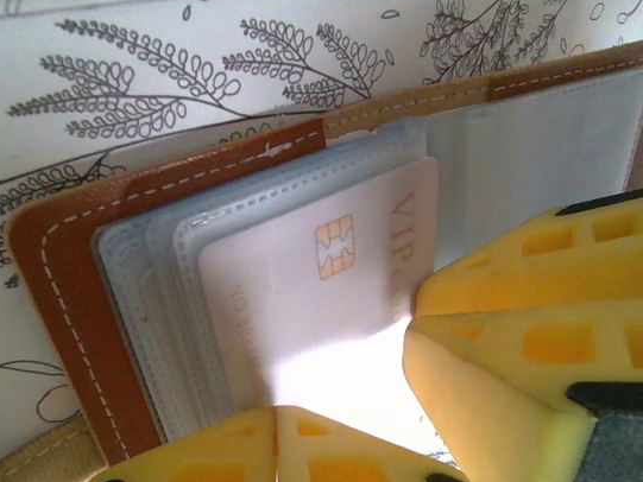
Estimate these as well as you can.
Input: What's the approach distance from the fingertips to the white credit card? Report lengths in centimetres.
Output: 0.6 cm from the fingertips.
Input: The card holder at (575, 152) is to the right of the end effector, true? True or false?
Output: True
Input: In the gripper's own frame, what is the left/right and up/down move toward the white credit card? Report lengths in centimetres.
Output: I'd say 0.6 cm to the right and 2.8 cm up.
Input: How far is the card holder at (575, 152) in front of your fingers, counting only the gripper's forward direction? Report lengths in centimetres.
Output: 4.8 cm along the approach axis.
Input: wrist camera: gripper needs up or down to point at the card holder at (575, 152)?
Output: Should be up.
